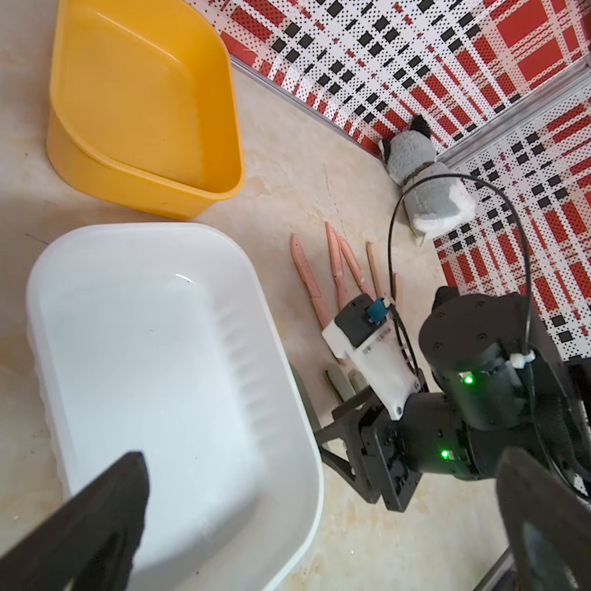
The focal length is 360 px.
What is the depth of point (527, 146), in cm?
82.0
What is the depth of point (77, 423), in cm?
24.3
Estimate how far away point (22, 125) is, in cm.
29.4
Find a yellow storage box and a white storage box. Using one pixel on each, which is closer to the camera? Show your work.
Yellow storage box: pixel (144, 133), depth ≈ 37.6 cm
White storage box: pixel (162, 367), depth ≈ 29.8 cm
Comparison: 29.8 < 37.6
Closer to the camera: white storage box
